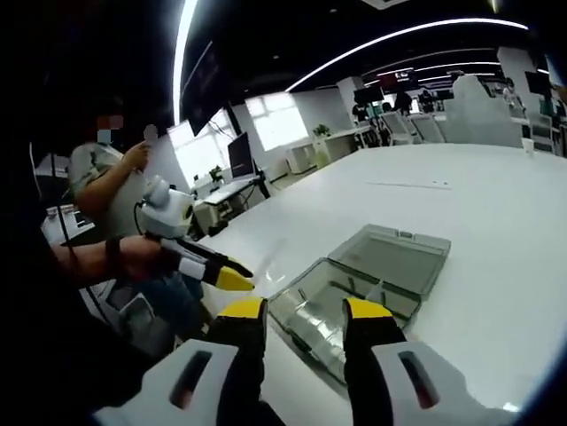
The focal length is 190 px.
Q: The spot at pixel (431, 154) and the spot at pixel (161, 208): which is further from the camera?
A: the spot at pixel (431, 154)
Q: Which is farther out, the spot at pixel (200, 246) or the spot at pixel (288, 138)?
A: the spot at pixel (288, 138)
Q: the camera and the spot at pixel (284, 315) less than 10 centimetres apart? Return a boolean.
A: false
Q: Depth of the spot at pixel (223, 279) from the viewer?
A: 20.6 centimetres
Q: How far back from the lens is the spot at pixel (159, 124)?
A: 313.6 centimetres
